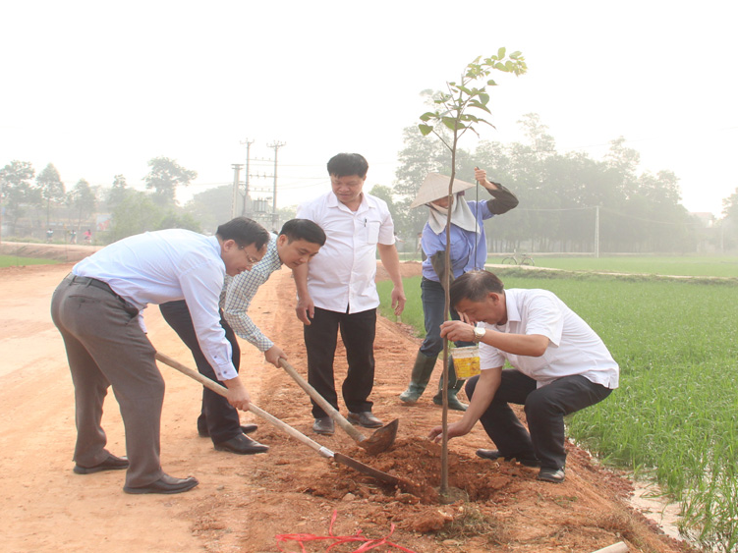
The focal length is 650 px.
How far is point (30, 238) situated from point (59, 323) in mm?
60161

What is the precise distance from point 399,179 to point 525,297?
5500 cm

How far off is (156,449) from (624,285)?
17.7 m

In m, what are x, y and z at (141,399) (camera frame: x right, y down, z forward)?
(-1.04, 0.56, 3.06)

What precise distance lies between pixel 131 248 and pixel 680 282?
2034cm

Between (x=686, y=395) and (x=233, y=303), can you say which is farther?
(x=686, y=395)

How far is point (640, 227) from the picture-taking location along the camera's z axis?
2559 inches

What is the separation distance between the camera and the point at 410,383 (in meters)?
5.62

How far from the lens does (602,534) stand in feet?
8.65

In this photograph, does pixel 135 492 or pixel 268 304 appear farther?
pixel 268 304

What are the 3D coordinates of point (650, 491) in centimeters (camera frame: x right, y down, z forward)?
(158, 121, 359)

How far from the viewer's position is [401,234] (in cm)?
5190

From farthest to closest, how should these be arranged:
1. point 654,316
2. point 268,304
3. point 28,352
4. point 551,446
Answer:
point 268,304, point 654,316, point 28,352, point 551,446

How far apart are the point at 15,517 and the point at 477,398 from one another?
7.13 ft

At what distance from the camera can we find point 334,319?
4.18 m

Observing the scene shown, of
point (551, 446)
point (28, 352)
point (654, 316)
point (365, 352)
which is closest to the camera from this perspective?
point (551, 446)

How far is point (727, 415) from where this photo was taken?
426 cm

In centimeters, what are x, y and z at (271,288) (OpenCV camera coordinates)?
(-276, 34, 1885)

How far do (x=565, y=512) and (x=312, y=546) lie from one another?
3.72 ft

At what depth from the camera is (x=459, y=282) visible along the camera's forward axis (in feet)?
10.1

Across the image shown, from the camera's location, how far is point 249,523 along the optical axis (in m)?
2.82

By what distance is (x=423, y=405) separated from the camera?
5.19m
